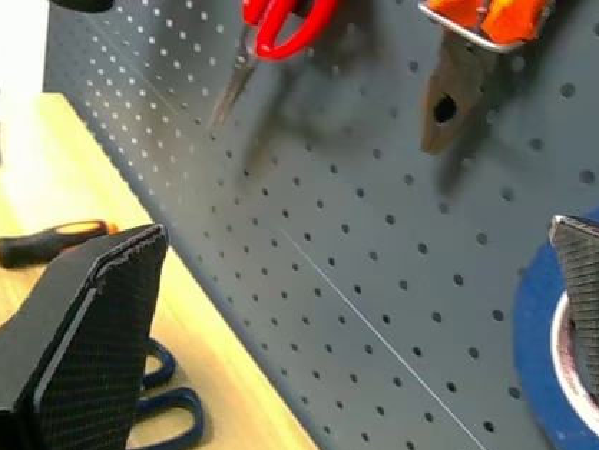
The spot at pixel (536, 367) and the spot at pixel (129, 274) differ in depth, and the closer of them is the spot at pixel (129, 274).
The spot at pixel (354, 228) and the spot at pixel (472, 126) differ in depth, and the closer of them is the spot at pixel (472, 126).
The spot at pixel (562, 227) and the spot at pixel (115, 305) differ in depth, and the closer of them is the spot at pixel (115, 305).
